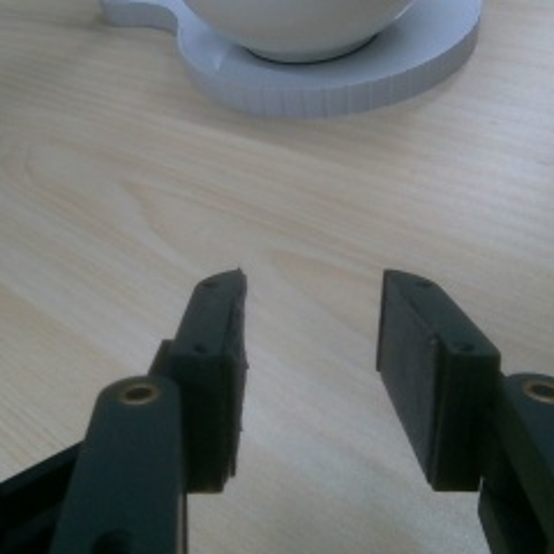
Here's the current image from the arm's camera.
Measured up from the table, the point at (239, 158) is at 0cm.
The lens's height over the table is 14cm.
